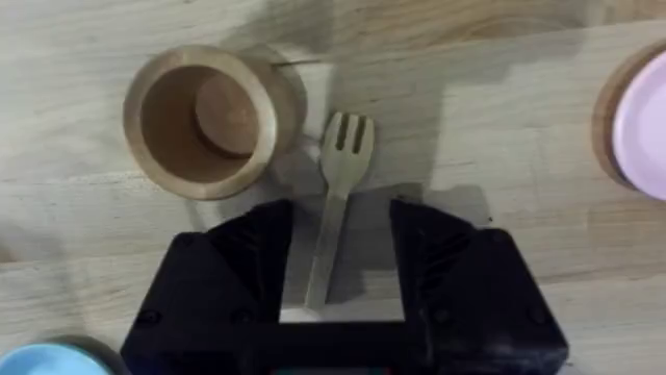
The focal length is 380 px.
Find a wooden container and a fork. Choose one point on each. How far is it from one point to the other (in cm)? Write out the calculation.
Wooden container: at (203, 119), depth ≈ 18.8 cm
Fork: at (343, 156), depth ≈ 19.5 cm
Offset in the image plane ≈ 7.2 cm
Depth offset = 19.5 - 18.8 = 0.7 cm
Distance = sqrt(offset in the image plane^2 + depth offset^2) = sqrt(7.2^2 + 0.7^2) = 7.2 cm
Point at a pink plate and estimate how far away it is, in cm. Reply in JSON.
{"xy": [643, 124], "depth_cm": 19.0}
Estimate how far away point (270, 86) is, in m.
0.15
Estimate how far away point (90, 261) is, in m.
0.22
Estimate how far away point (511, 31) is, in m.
0.18
